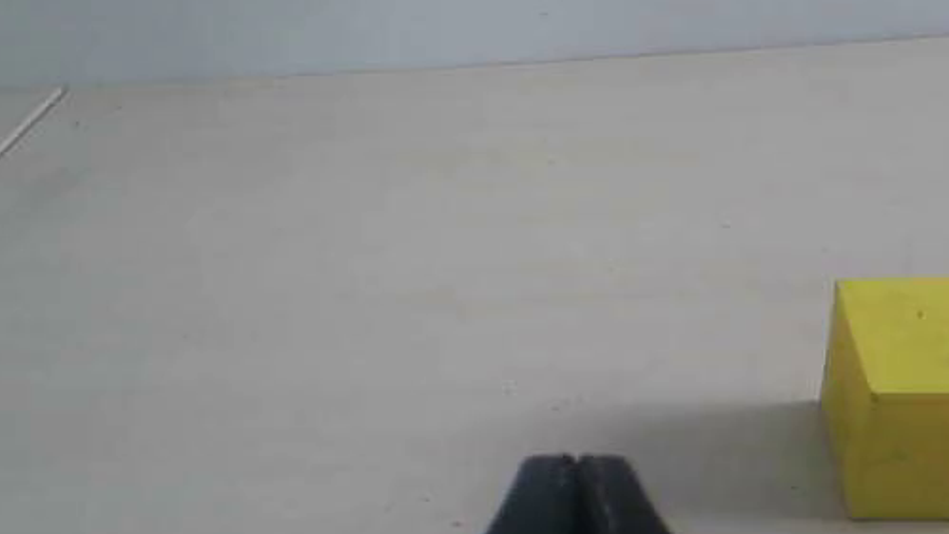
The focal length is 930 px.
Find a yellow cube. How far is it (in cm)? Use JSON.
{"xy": [944, 400], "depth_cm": 28.6}
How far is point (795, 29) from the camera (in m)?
0.665
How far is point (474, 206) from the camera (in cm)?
51.2
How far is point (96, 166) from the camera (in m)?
0.584
